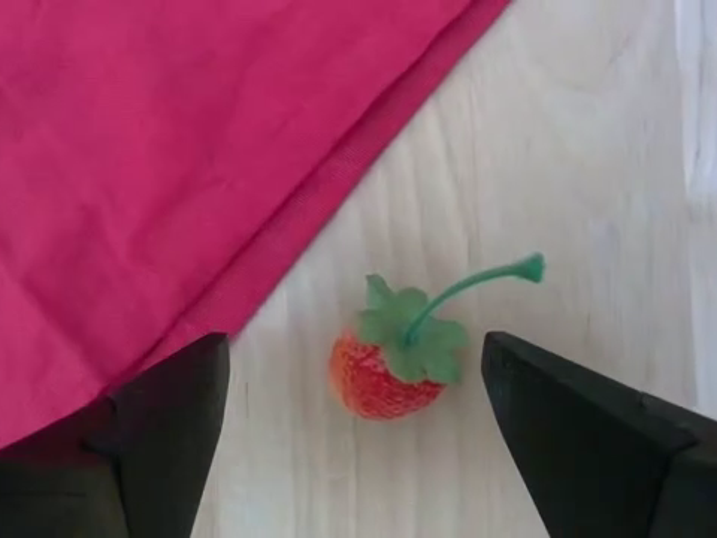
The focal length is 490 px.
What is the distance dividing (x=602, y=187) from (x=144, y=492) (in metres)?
0.115

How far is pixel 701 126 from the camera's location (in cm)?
12.0

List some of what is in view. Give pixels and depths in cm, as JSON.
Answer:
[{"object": "small red toy strawberry", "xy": [387, 366], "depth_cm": 11.0}]

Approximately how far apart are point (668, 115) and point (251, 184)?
10.0cm

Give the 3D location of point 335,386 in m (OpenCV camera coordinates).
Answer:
(-0.006, 0.028, 0.117)

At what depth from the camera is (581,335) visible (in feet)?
0.390

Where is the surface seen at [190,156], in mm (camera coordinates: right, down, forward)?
(-43, -29, 119)

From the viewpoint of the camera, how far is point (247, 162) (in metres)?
0.119

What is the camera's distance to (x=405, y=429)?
0.390 feet

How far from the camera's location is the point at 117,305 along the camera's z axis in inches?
4.64

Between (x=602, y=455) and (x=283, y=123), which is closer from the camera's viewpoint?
(x=602, y=455)

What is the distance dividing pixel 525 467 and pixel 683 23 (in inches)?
4.29

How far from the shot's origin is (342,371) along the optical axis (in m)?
0.113

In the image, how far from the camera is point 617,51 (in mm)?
121

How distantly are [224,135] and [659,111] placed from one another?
0.343 feet

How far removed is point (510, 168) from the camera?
0.396 ft

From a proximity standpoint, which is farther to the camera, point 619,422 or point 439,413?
point 439,413
